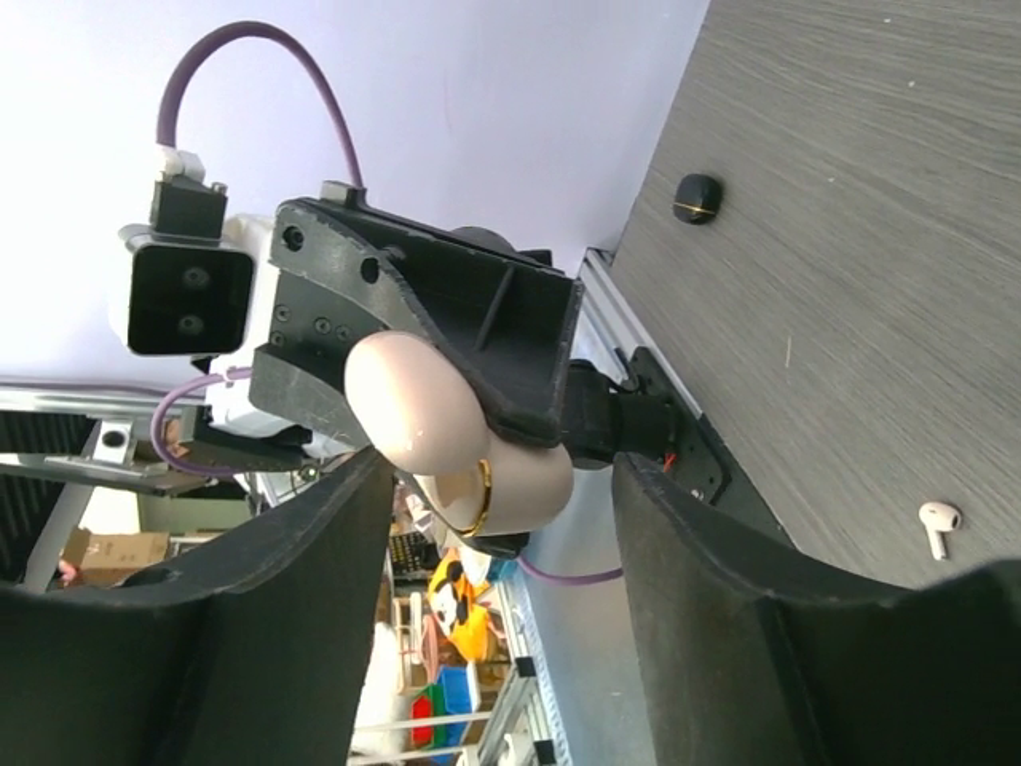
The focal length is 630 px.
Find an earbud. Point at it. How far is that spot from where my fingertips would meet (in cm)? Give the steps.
Where the fingertips would meet: pixel (501, 458), depth: about 14.9 cm
Earbud: pixel (942, 517), depth: about 33.5 cm
Forward = object depth - fingertip depth = 33.5 - 14.9 = 18.6 cm
Right of the fingertips: about 23.5 cm
Down from the fingertips: about 5.5 cm
Straight-line distance = sqrt(forward^2 + right^2 + down^2) = sqrt(18.6^2 + 23.5^2 + 5.5^2) = 30.5 cm
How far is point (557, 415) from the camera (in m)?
0.138
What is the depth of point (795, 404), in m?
0.456
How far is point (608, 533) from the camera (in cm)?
70.6
